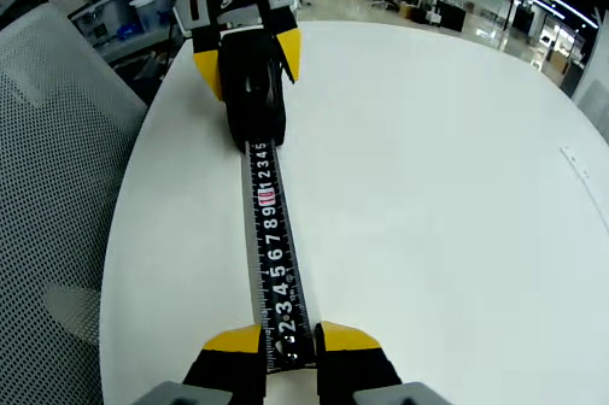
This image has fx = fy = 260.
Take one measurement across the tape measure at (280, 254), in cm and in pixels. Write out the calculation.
Actual size: about 2.2 cm
Opposite edges: (256, 258), (295, 252)
Size in pixels = sqrt((295 - 256)^2 + (258 - 252)^2) = 39 px
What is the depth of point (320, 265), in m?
0.147
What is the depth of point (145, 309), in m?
0.130
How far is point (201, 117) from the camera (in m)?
0.236
